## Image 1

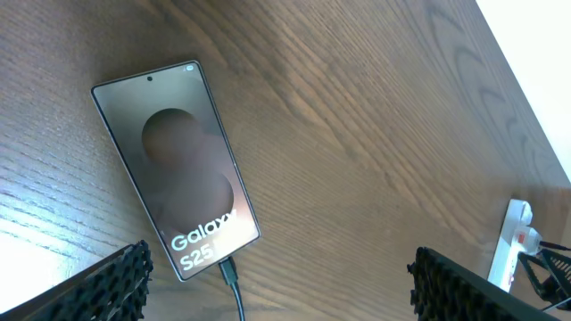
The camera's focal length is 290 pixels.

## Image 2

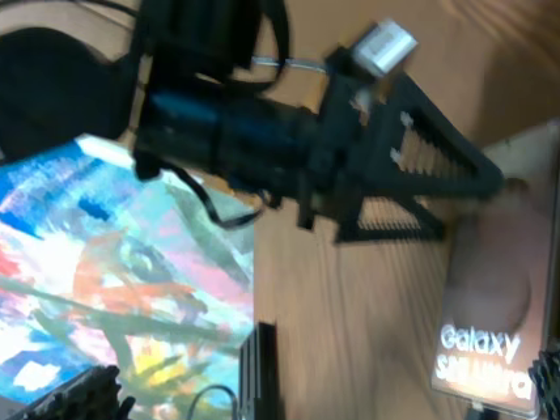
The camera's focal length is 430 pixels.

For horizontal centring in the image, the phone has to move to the left.
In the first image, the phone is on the left.
